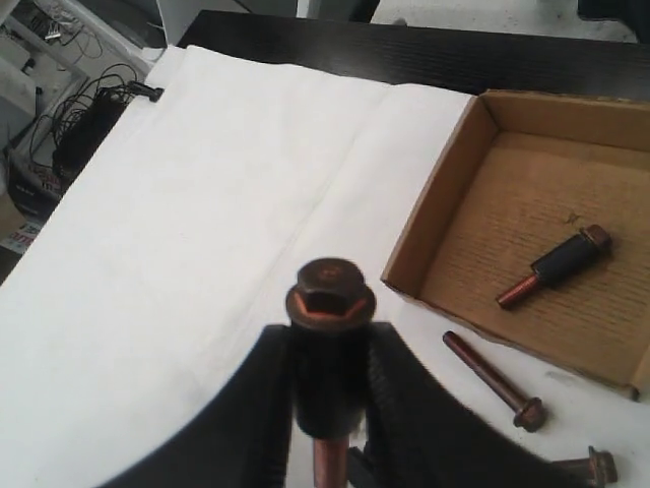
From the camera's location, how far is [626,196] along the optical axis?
308 mm

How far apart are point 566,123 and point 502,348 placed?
15.4 cm

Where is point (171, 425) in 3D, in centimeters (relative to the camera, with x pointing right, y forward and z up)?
(-12.9, 41.6, -16.9)

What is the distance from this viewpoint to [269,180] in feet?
1.601

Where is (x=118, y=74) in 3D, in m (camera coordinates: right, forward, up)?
(-1.050, 2.530, 0.738)

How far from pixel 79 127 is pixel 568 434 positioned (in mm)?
2127

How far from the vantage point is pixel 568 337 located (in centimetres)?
28.9

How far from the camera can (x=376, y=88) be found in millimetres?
466

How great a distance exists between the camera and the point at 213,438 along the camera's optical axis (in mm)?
72

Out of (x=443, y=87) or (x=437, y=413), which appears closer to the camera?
(x=437, y=413)

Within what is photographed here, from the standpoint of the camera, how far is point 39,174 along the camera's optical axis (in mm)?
1887

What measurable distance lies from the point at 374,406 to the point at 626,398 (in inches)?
8.88

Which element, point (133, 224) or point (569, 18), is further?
point (569, 18)

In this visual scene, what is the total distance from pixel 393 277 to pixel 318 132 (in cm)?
20.4

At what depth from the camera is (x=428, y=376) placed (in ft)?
0.297

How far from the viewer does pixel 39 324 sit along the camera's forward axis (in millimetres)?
585

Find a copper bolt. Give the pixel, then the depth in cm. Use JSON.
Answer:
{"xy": [330, 290], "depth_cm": 10.5}
